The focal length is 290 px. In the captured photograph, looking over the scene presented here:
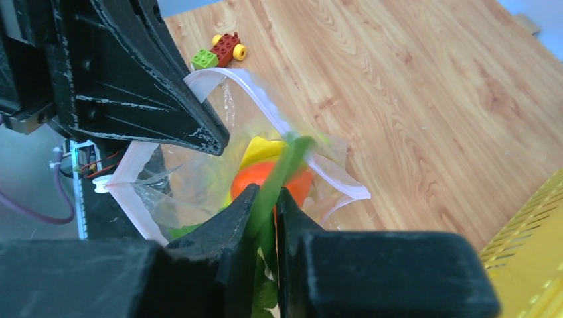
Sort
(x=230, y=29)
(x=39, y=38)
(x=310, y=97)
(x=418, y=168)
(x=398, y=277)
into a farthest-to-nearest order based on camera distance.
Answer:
1. (x=230, y=29)
2. (x=310, y=97)
3. (x=418, y=168)
4. (x=39, y=38)
5. (x=398, y=277)

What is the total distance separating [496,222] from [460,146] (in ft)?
0.396

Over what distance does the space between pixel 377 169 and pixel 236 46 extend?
324mm

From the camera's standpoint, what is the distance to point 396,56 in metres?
0.519

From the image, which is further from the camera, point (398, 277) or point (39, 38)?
point (39, 38)

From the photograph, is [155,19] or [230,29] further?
[230,29]

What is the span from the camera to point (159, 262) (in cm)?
3.8

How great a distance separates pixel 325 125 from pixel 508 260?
28.6cm

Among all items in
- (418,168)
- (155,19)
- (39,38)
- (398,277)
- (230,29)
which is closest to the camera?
(398,277)

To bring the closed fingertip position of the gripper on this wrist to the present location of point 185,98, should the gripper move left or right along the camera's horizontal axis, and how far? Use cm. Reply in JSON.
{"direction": "left", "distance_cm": 4.4}

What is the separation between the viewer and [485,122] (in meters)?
0.457

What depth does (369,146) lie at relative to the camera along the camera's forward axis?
44.8 centimetres

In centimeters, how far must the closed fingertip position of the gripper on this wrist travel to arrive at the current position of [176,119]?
6.7

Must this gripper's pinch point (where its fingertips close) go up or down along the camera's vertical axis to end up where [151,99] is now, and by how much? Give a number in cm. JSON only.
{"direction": "up", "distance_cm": 5.0}

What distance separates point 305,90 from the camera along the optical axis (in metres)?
0.496

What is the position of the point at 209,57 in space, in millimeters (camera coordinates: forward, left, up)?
(475, 116, 167)

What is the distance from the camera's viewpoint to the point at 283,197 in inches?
4.79

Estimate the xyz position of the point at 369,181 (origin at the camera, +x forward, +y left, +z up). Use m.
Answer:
(0.425, -0.136, -0.036)

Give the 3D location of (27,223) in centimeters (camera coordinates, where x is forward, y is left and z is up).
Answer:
(41.6, 37.0, -9.8)

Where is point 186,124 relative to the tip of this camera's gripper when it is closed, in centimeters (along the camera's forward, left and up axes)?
(1.5, 4.7, 3.7)

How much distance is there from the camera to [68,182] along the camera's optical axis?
0.439 meters

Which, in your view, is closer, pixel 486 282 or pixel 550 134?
pixel 486 282

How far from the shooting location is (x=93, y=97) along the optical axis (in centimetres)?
14.7

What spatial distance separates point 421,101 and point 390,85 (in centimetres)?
5.8

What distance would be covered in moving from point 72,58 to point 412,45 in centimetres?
55.4

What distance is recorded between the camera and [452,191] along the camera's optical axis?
0.413 metres

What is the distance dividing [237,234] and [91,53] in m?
0.117
